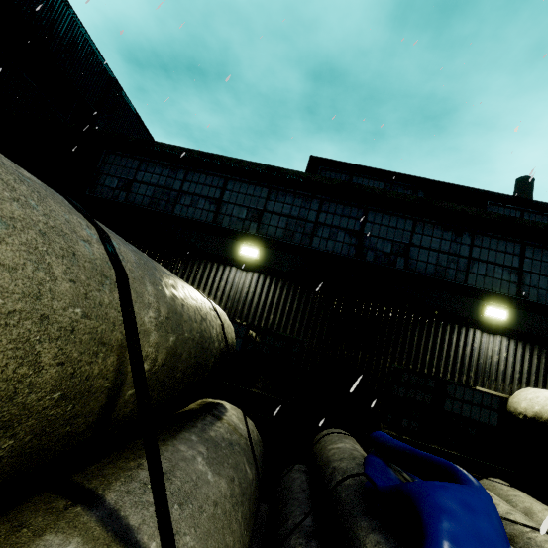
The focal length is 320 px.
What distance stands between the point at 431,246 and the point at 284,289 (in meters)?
3.88

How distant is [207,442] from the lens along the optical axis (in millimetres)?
3535

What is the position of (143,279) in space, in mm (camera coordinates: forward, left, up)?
(2341, 985, -46)

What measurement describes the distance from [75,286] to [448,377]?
7.94 meters

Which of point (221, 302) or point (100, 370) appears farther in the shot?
point (221, 302)

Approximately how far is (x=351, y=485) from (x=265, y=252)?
5429mm

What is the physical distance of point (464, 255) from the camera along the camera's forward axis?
320 inches

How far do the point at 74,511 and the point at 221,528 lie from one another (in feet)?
4.22

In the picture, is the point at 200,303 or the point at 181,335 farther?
the point at 200,303

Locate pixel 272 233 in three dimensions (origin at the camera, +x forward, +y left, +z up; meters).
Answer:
(8.47, 0.07, 1.07)

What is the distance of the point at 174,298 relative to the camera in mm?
2953

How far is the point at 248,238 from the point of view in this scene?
830 centimetres

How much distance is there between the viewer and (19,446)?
1250 mm

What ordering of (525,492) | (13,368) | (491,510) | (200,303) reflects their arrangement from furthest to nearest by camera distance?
1. (525,492)
2. (200,303)
3. (491,510)
4. (13,368)

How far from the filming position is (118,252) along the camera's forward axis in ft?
7.05

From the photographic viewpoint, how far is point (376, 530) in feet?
9.77

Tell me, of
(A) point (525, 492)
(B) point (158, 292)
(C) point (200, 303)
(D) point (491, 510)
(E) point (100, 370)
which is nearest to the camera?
(E) point (100, 370)

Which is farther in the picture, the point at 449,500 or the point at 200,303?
the point at 200,303

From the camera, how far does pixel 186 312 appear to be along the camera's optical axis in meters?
3.22

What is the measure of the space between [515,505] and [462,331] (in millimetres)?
3337

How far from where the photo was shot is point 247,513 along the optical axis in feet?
10.8

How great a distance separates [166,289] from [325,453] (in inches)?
178

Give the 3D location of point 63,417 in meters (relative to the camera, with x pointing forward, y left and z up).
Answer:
(1.47, 1.01, -0.69)
